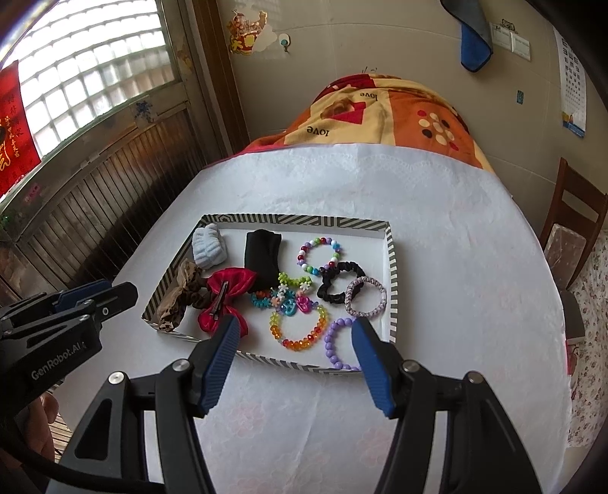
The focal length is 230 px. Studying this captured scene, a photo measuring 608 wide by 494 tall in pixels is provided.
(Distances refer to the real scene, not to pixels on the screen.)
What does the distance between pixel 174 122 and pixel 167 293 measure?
543mm

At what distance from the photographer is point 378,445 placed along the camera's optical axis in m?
0.175

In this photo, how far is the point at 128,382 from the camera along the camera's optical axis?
62 mm

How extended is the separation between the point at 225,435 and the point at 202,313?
160 mm

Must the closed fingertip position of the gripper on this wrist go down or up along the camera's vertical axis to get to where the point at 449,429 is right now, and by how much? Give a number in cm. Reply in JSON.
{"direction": "down", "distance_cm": 2.5}

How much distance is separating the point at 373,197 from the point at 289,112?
0.553 metres

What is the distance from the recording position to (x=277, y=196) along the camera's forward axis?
464mm

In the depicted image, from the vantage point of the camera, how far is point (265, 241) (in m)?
0.355

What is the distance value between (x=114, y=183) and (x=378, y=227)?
0.598 metres

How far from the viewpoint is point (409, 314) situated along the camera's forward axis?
0.891 feet

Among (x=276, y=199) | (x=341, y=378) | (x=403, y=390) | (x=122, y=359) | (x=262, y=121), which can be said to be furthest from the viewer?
(x=262, y=121)

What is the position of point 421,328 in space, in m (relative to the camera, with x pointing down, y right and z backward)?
(0.087, 0.163, -0.256)

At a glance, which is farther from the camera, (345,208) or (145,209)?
(145,209)

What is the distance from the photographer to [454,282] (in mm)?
288

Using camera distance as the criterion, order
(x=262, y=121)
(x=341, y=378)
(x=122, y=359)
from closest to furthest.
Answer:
(x=341, y=378), (x=122, y=359), (x=262, y=121)

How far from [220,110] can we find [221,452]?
92.2 cm

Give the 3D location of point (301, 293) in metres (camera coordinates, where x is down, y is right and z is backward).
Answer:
(0.045, 0.011, -0.307)

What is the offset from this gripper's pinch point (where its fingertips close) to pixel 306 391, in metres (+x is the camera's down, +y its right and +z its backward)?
(0.110, 0.013, -0.101)

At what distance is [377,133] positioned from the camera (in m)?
0.447

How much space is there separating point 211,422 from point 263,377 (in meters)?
0.088

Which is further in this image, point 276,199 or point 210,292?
point 276,199

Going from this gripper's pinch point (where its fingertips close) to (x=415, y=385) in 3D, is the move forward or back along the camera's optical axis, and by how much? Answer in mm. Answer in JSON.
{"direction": "back", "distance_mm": 65}

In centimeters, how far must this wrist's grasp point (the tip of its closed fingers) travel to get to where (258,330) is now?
17.3

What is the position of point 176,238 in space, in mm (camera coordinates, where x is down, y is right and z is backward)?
(-44, -241, -436)

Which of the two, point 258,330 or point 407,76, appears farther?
point 407,76

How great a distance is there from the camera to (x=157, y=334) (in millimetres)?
297

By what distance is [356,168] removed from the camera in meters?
0.431
